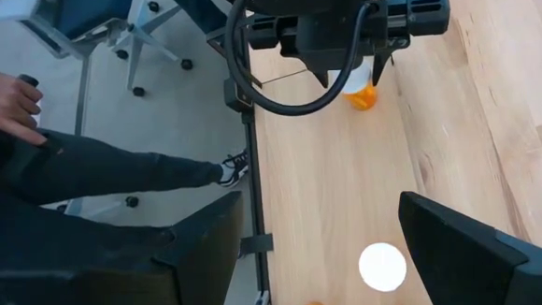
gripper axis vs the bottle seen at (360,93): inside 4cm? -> no
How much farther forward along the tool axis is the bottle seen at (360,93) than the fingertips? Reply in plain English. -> Depth-wise, along the approach, the bottle seen at (360,93) lies in front of the fingers by 27.0cm.
